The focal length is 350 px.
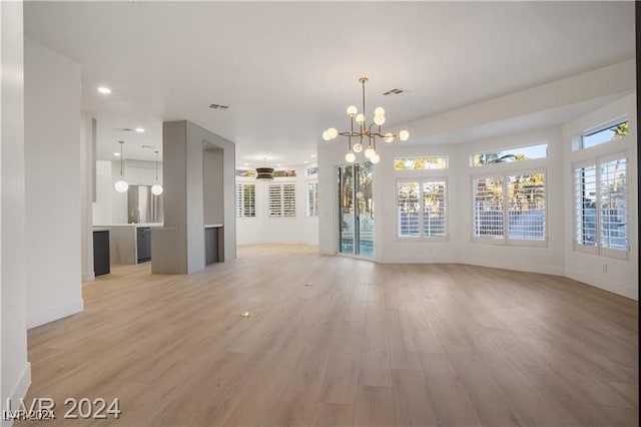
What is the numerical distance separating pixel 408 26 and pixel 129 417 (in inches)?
156

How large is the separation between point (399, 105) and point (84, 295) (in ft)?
19.4

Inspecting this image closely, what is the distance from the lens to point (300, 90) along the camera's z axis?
5363 millimetres

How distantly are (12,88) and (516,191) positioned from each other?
308 inches

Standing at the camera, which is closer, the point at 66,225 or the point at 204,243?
the point at 66,225

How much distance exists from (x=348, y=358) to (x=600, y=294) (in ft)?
14.4

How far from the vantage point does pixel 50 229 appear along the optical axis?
388cm

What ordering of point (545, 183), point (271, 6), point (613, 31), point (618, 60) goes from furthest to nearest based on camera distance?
point (545, 183) > point (618, 60) > point (613, 31) > point (271, 6)

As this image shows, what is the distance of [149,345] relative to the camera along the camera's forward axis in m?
3.11

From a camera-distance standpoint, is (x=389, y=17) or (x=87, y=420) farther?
(x=389, y=17)

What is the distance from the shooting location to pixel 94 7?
317cm

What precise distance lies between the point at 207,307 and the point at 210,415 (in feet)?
8.38

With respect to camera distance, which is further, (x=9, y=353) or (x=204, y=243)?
(x=204, y=243)

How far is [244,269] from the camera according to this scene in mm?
7562

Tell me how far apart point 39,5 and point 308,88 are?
319 cm

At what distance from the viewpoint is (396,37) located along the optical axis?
3742 millimetres

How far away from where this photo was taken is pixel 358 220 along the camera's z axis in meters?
9.34

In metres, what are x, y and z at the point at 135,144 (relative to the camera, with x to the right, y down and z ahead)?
(-4.91, -1.82, 9.25)

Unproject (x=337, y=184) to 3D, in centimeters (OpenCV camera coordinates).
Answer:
(47, -81, 989)

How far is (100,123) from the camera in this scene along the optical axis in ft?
23.6

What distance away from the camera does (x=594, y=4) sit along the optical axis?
324 cm

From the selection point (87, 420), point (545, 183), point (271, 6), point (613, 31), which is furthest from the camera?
point (545, 183)

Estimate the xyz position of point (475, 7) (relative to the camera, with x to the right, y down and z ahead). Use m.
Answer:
(1.44, -1.92, 3.24)
